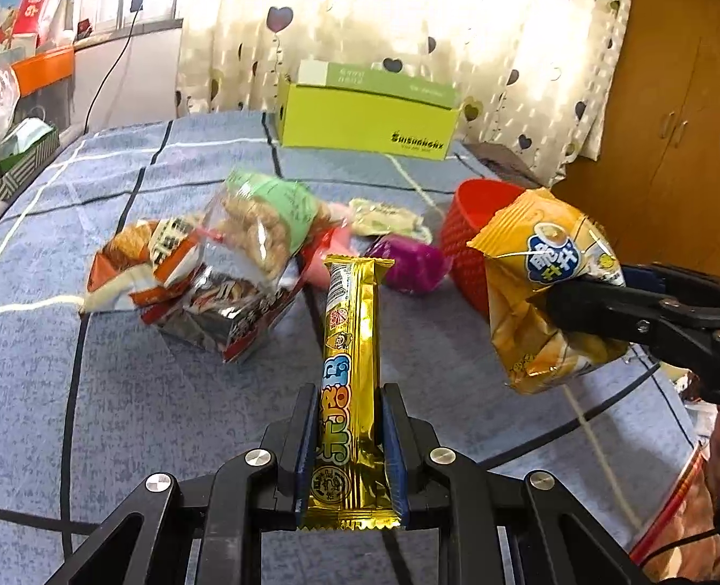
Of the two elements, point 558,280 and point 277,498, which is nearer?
point 277,498

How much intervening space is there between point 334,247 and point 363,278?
0.272 ft

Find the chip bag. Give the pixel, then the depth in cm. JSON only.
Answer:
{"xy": [519, 312], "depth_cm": 11.5}

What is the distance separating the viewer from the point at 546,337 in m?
0.107

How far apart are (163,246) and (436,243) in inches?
9.40

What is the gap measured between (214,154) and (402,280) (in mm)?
302

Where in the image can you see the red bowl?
(471,235)

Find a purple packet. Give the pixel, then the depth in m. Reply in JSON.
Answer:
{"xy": [410, 267], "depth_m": 0.233}

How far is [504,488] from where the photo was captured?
0.067 metres

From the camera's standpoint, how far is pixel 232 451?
0.141 meters

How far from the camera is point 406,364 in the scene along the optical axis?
20.4 centimetres

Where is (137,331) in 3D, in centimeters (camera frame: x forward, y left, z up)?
(17.4, 14.1, -2.3)

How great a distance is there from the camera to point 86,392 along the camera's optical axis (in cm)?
13.6

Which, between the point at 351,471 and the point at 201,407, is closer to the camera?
the point at 351,471

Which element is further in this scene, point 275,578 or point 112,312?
point 112,312

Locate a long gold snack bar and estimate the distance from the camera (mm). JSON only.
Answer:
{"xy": [351, 358], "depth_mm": 120}

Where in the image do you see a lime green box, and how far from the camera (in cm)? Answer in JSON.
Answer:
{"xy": [369, 111], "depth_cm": 42.6}

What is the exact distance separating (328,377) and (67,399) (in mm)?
162

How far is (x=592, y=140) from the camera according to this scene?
809 millimetres

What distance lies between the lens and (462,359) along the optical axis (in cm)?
21.6

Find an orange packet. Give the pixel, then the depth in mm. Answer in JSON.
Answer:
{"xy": [144, 256], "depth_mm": 161}

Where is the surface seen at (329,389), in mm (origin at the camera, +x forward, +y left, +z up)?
(112, 11, -34)

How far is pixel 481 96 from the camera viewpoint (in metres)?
0.780
